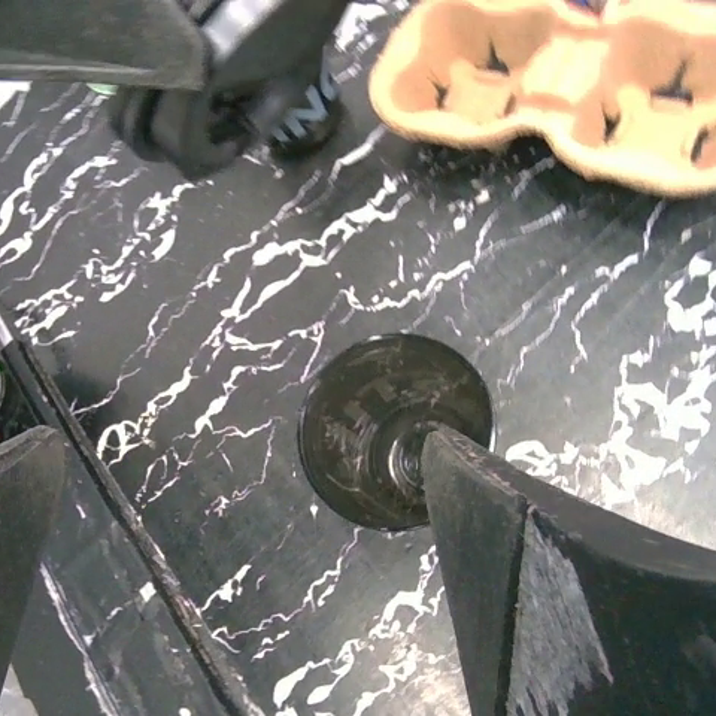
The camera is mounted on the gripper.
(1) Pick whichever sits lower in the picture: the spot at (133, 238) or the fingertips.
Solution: the fingertips
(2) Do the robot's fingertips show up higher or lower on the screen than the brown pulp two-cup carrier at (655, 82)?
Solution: lower
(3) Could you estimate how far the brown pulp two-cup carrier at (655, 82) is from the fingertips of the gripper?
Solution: ~14.1 inches
